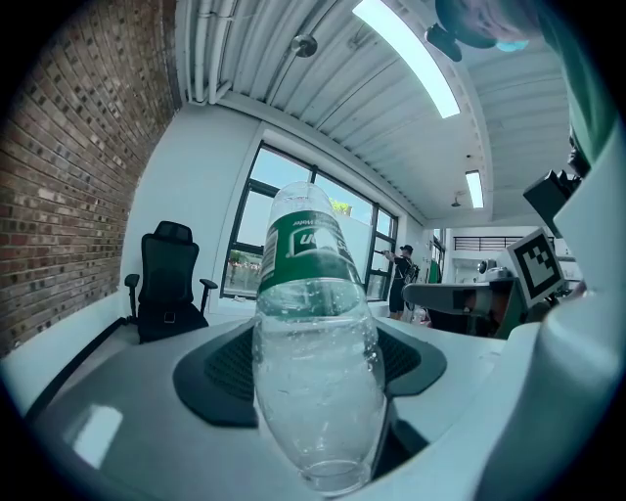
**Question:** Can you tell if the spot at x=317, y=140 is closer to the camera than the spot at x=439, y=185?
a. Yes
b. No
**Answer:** a.

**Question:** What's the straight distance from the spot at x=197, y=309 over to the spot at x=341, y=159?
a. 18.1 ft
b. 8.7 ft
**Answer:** b.

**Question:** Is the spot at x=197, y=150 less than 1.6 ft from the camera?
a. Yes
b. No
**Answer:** b.

